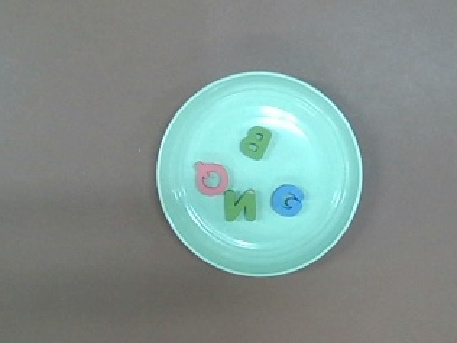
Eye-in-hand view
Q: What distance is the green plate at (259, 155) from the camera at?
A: 55.5 cm
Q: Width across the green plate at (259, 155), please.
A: 19.7 cm
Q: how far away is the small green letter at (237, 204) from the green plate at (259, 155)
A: 5.4 cm
